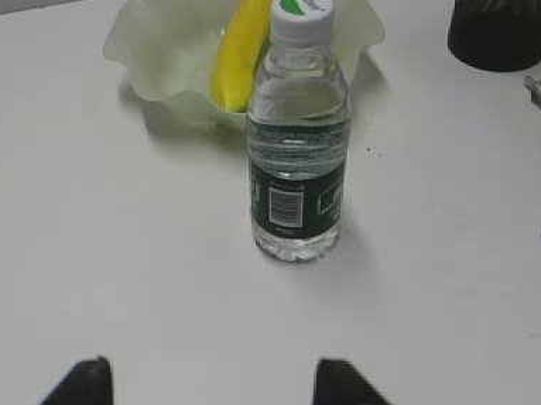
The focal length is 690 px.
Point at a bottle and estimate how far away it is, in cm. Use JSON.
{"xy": [297, 150], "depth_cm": 38.0}
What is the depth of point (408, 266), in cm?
44.2
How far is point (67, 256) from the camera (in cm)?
47.2
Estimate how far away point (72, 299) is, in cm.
44.7
